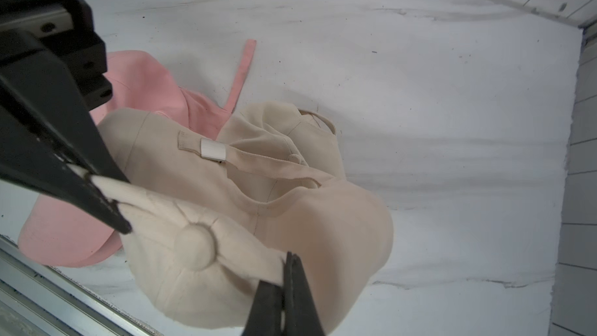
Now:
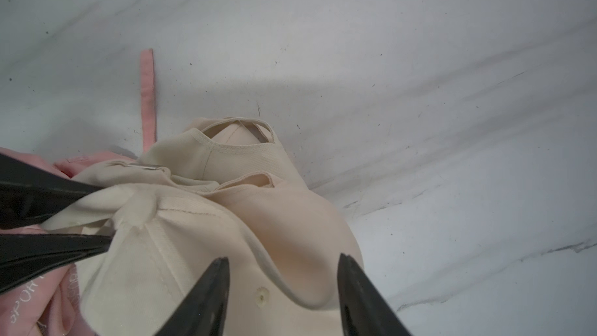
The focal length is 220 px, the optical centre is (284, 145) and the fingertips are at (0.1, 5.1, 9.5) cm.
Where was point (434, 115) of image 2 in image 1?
[434, 161]
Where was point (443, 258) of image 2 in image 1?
[414, 259]
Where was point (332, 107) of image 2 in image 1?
[368, 128]
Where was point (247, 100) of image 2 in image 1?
[311, 100]
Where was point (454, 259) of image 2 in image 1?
[421, 262]
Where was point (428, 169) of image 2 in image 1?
[420, 194]
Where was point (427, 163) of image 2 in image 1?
[421, 190]
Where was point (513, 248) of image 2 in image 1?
[463, 268]
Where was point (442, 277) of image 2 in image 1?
[410, 271]
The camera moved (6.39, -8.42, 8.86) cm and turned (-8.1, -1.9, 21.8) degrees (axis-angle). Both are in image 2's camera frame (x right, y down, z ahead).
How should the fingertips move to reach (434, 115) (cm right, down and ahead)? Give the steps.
In image 1: (434, 161)
Lens distortion: small, but non-square pixels can throw off triangulation
Estimated depth ≈ 24.3 cm
Right of the camera ≈ 16.7 cm
Down from the camera ≈ -3.0 cm
From the fingertips = (right, down, depth) - fingertips = (16.7, -3.0, 24.3) - (0.1, 5.1, 9.5) = (16.6, -8.1, 14.8) cm
Would closing now pinch that exact spot? no
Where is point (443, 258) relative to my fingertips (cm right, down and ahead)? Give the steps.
In image 1: (414, 259)
Lens distortion: small
With the camera's turn undone = (414, 259) rotated by (8.1, 1.9, -21.8) degrees = (445, 170)
Shift in y = 170 - 258 = -88 px
Pixels from centre = 170 - 145 = 25 px
Depth = (focal length · move down - pixels from centre · move ahead) / shift = (220 · (-8.42) - 25 · 8.86) / (-88) = (-1852.4 - 221.5) / (-88) = -2073.9 / (-88) = 23.6 cm
Right of the camera ≈ 17.2 cm
Down from the camera ≈ 11.4 cm
From the fingertips = (right, down, depth) - fingertips = (17.2, 11.4, 23.6) - (0.1, 5.1, 9.5) = (17.1, 6.3, 14.1) cm
Would closing now pinch that exact spot? no
